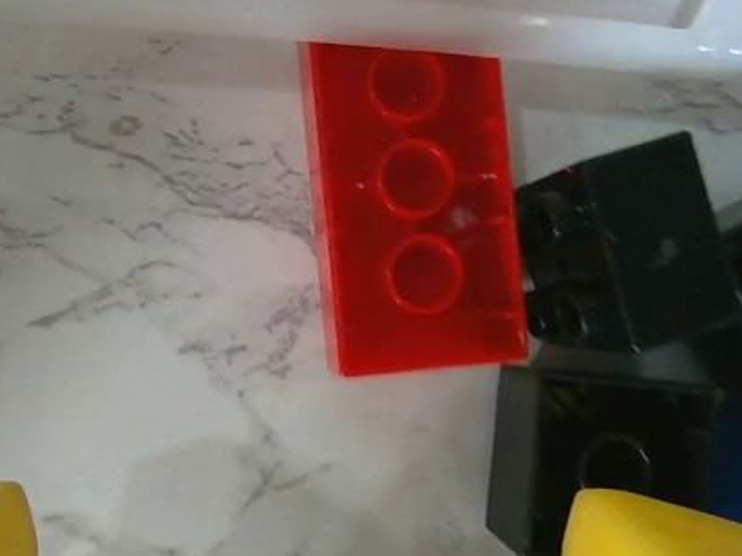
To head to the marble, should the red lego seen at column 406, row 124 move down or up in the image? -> down
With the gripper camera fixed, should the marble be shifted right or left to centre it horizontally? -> right
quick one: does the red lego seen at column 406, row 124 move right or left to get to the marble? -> left
